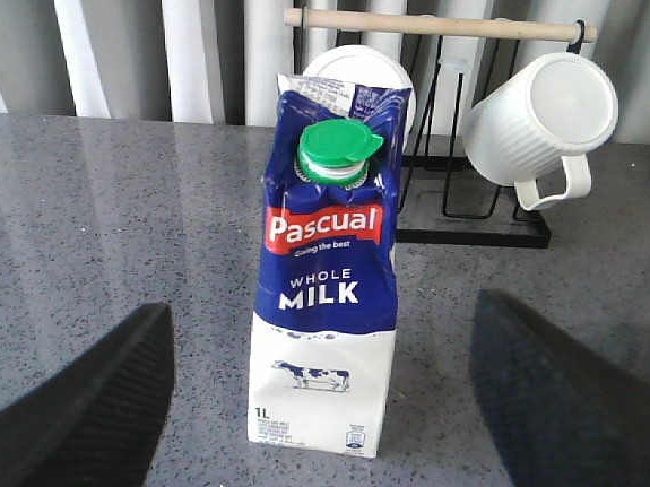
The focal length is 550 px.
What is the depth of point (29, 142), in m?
0.57
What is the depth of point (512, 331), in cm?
9.3
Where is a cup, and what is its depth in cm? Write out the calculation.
Location: (554, 113)
Endpoints: (492, 181), (612, 85)
Size in pixels = √((612 - 492)² + (181 - 85)²) = 154 px
Actual size ≈ 11.3 cm
Distance = focal length × actual size / size in pixels = 550 × 11.3 / 154 = 40.4 cm
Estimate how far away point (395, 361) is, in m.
0.37
